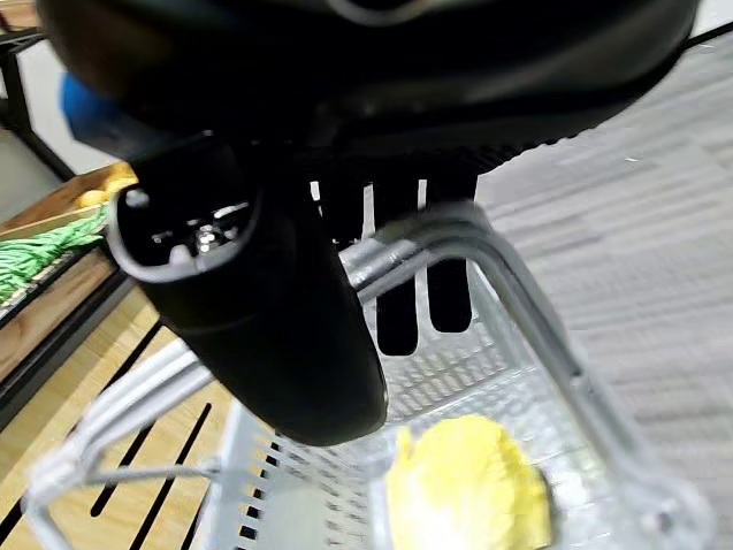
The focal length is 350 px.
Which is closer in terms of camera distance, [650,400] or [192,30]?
[192,30]

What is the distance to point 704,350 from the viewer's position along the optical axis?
582 mm

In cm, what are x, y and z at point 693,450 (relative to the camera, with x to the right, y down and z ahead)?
(47.5, 25.5, 49.2)

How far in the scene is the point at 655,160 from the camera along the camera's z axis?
102.3 cm

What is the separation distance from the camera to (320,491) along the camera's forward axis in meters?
0.34

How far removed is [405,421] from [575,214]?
911 mm

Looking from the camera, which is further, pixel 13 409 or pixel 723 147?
pixel 723 147

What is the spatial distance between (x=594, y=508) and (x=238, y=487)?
0.29 metres

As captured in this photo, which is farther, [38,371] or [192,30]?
[38,371]

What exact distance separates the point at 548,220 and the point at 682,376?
1.979 ft

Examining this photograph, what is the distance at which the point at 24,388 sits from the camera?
0.45 metres

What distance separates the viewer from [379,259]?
0.10 meters

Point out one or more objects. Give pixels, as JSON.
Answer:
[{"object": "basket handle", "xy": [482, 246]}]

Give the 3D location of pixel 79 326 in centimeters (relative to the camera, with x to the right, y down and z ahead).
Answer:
(-43.7, 7.9, 52.8)

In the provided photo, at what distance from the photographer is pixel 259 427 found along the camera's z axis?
1.052 ft

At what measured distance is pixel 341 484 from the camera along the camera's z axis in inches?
14.01

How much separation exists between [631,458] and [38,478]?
268 millimetres

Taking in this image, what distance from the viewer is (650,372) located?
1.969 feet
